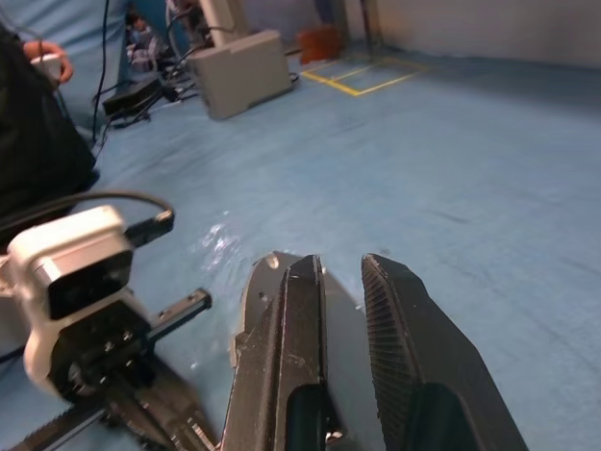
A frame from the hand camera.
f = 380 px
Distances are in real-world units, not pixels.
Between the spot at [596, 338] and the spot at [35, 301], the distance is 280 mm.
Between the spot at [308, 230] and the spot at [278, 348], the distance is 290 mm.
Between the spot at [381, 92] and the spot at [257, 42], the distance is 256 mm.
From where the picture was taken, the spot at [257, 42] is about 709 mm away.
From where the picture was taken, the spot at [35, 301] is about 170 mm away.
From the camera's viewpoint, the closer of the spot at [381, 92] and the spot at [119, 418] is the spot at [119, 418].
The range from the camera to the spot at [308, 230] is 356 mm.
From the viewpoint of this photo, the spot at [596, 338] is 200 mm away.
